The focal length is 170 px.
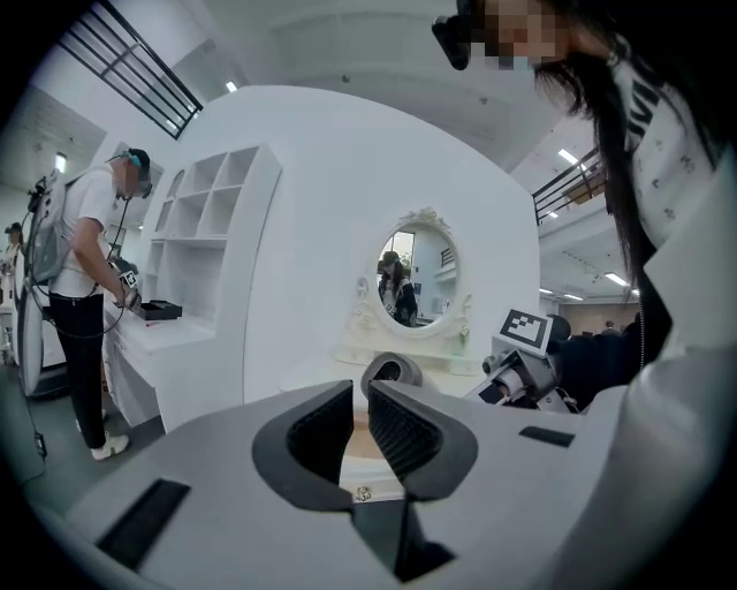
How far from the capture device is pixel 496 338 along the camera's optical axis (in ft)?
0.603

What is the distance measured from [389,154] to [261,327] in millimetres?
1360

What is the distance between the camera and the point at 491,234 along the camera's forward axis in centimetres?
88.8

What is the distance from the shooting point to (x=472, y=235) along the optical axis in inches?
34.97

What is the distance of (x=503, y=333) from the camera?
7.14 inches

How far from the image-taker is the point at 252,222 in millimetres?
886

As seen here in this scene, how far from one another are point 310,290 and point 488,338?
104.4 cm

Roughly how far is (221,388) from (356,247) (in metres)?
1.140

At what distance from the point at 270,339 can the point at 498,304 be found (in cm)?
135.5

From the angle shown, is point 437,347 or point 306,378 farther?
point 437,347

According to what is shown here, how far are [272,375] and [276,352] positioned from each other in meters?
0.160

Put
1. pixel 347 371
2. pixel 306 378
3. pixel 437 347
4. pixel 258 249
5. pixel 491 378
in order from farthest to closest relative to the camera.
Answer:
pixel 258 249 > pixel 437 347 > pixel 347 371 > pixel 306 378 > pixel 491 378

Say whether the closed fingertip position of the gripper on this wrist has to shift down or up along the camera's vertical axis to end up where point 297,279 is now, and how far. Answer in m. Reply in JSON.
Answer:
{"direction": "up", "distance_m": 0.137}

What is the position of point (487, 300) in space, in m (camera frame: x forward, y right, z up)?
(0.865, 0.691, -0.034)

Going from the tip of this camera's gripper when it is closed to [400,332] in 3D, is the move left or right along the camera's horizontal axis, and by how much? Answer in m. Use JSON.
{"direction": "right", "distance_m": 0.169}

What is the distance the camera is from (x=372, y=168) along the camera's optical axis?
3.113 feet

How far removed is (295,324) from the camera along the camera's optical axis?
3.081 feet

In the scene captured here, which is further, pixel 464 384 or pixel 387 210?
pixel 387 210

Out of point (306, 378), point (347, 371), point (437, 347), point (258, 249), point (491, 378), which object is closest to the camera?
point (491, 378)

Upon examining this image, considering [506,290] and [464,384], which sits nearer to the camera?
[464,384]

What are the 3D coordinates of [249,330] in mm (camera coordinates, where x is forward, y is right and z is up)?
(965, -727, -226)

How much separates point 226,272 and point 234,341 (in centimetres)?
41.4

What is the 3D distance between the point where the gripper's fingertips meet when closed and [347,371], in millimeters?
617

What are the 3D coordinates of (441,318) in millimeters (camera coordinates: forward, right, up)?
(888, 411, -132)

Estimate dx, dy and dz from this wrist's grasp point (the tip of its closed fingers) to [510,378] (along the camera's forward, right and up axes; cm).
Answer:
(4.0, 15.5, -4.1)

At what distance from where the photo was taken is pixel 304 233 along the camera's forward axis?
37.84 inches

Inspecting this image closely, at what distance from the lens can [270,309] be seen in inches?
37.73
